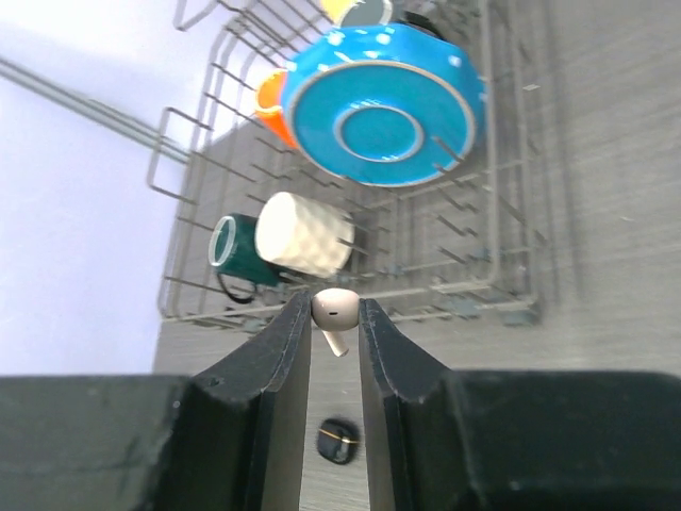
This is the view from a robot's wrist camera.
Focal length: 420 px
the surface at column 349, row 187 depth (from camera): 22.9 inches
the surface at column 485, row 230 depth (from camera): 17.1 inches
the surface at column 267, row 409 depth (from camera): 2.9 inches
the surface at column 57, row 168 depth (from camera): 32.2 inches
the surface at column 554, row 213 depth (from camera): 15.5 inches
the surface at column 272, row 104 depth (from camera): 22.3 inches
